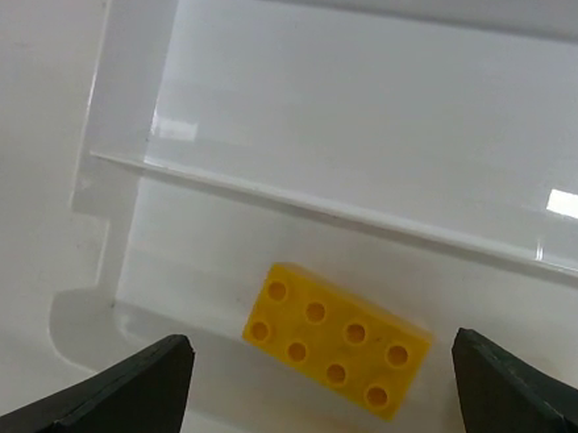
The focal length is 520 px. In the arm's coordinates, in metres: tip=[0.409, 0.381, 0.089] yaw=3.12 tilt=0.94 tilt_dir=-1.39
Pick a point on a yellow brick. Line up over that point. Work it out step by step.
Yellow brick: pixel (346, 344)
Going straight down, the gripper lands at: (350, 334)
Gap right in the picture ≈ -0.001 m
Gap up in the picture ≈ -0.004 m
Picture right, in the arm's axes = (cos(yaw), sin(yaw)) = (cos(3.12), sin(3.12)) = (-1.000, 0.022)
Picture up, in the arm's axes = (-sin(yaw), cos(yaw)) = (-0.022, -1.000)
Move = gap right × picture right + gap up × picture up = -0.001 × (-1.000, 0.022) + (-0.004) × (-0.022, -1.000) = (0.001, 0.004) m
Target = tip + move = (0.409, 0.381) + (0.001, 0.004) = (0.410, 0.385) m
Distance to move = √(0.001² + 0.004²) = 0.004 m
Lined up already (within 0.02 m)? 0.004 < 0.02, so yes
